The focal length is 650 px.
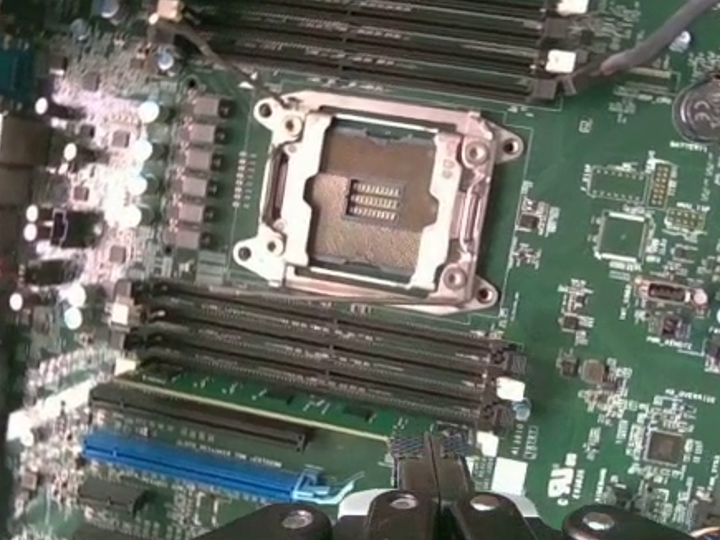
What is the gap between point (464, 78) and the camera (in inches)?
9.34

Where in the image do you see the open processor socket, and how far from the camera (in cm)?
(374, 194), 24.8 cm

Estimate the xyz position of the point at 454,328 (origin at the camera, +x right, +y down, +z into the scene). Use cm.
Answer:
(3.6, 2.2, 24.8)

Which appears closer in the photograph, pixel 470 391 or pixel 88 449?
pixel 470 391

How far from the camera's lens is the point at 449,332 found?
248 mm

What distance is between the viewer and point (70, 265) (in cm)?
27.5

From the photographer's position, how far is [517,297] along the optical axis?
24.4 centimetres

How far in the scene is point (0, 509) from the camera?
0.291 metres

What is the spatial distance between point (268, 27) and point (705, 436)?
0.738ft

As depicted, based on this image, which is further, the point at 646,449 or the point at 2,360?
the point at 2,360

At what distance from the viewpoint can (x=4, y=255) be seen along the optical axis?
272 millimetres

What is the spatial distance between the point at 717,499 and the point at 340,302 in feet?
0.527

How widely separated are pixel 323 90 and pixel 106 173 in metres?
0.096

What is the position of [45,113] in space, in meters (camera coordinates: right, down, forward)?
(-0.125, -0.063, 0.262)

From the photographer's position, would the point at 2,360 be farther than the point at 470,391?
Yes

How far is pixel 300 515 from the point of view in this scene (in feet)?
0.337

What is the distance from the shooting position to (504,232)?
243mm

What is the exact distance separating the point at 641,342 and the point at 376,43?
5.84 inches
